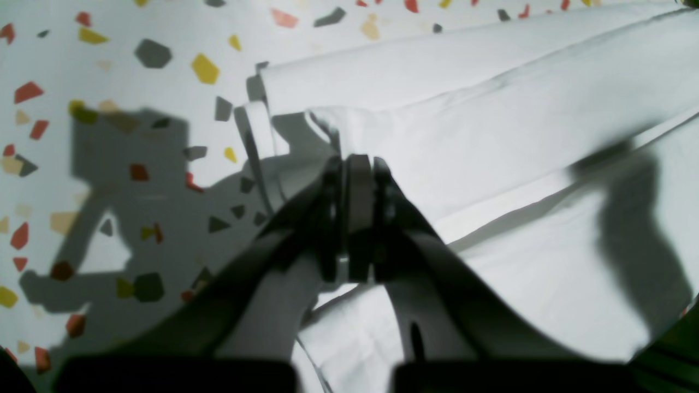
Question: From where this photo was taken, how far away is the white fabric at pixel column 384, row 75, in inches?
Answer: 6.2 in

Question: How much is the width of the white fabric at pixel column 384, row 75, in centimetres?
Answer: 3.1 cm

